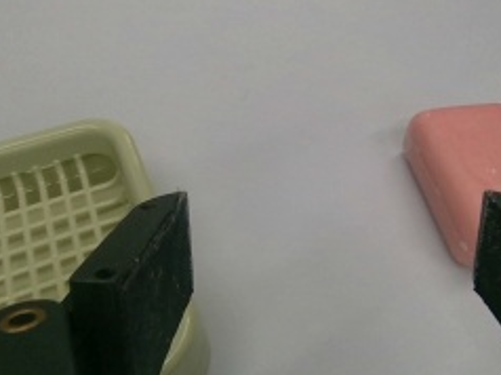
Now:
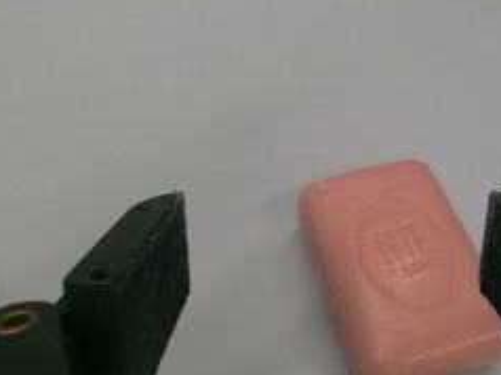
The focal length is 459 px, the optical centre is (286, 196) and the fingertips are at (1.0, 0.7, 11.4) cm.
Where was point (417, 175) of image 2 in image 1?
out of view
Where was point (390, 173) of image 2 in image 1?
[481, 110]
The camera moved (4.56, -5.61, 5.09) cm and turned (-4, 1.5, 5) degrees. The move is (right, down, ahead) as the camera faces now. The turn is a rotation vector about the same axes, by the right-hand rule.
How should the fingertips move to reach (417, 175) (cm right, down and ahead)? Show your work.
Match in image 1: out of view, so can't triangulate
Depth ≈ 16.6 cm
Right of the camera = (x - centre x) × depth / focal length = (417 - 286) × 16.6 / 459 = 4.7 cm
Down from the camera = (y - centre y) × depth / focal length = (175 - 196) × 16.6 / 459 = -0.8 cm
From the fingertips = (right, down, depth) - fingertips = (4.7, -0.8, 16.6) - (1.0, 0.7, 11.4) = (3.7, -1.5, 5.2) cm
Is that point where the fingertips would close? no
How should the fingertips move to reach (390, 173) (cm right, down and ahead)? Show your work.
Match in image 1: (481, 110)
Lens distortion: small
With the camera's turn undone = (481, 110) rotated by (4, -1.5, -5) degrees = (460, 61)
Shift in y = 61 - 173 = -112 px
Pixels from centre = 61 - 196 = -135 px
Depth = (focal length × move down - pixels from centre × move ahead) / shift = (459 × (-5.61) - (-135) × 5.09) / (-112) = (-2574.99 - (-687.15)) / (-112) = -1887.84 / (-112) = 16.9 cm
Right of the camera = (x - centre x) × depth / focal length = (390 - 286) × 16.9 / 459 = 3.8 cm
Down from the camera = (y - centre y) × depth / focal length = (173 - 196) × 16.9 / 459 = -0.8 cm
From the fingertips = (right, down, depth) - fingertips = (3.8, -0.8, 16.9) - (1.0, 0.7, 11.4) = (2.8, -1.5, 5.5) cm
Is that point where the fingertips would close? no
